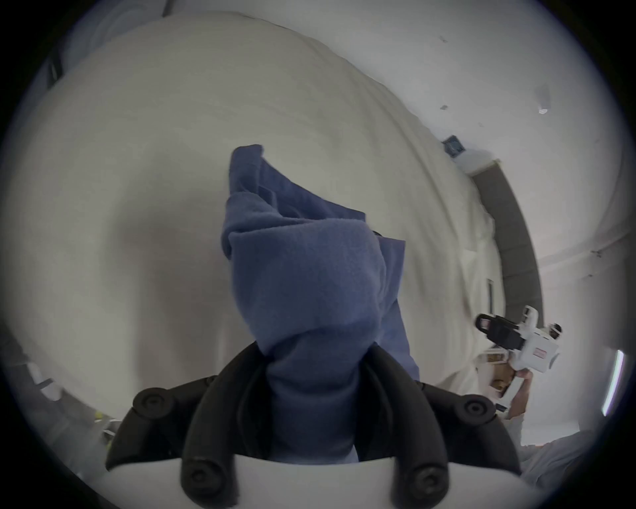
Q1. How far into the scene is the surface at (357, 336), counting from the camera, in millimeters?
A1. 77 mm.

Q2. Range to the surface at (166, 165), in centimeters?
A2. 12.4 cm.

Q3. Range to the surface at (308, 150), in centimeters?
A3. 21.6 cm.

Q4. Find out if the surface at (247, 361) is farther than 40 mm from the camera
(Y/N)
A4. Y.

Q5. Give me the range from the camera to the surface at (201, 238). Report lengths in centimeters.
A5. 13.3 cm.

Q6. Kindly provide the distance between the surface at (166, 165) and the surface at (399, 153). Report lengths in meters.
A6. 0.436 m.

